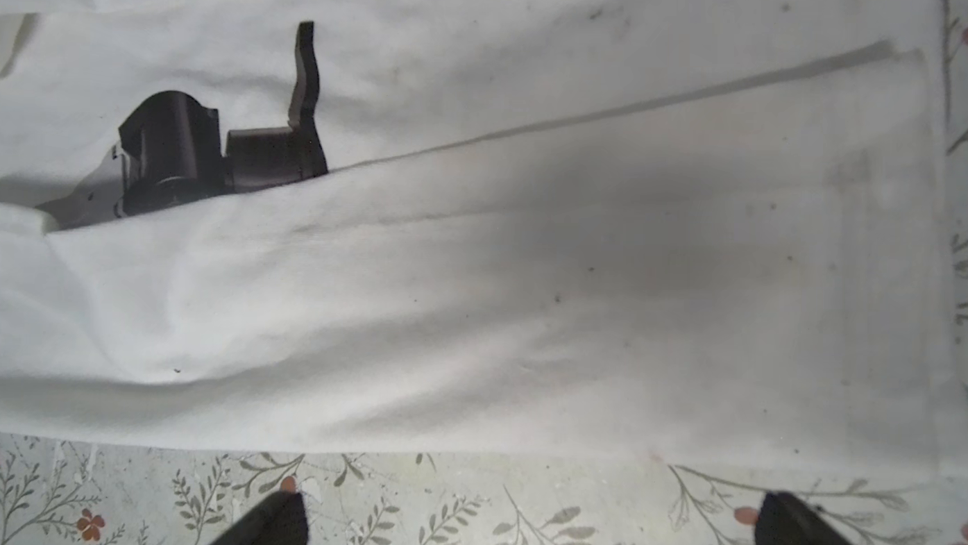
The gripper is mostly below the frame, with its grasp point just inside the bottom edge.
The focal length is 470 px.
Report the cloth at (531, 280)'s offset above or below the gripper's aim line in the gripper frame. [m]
0.007 m up
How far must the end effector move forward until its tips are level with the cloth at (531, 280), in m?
0.077 m
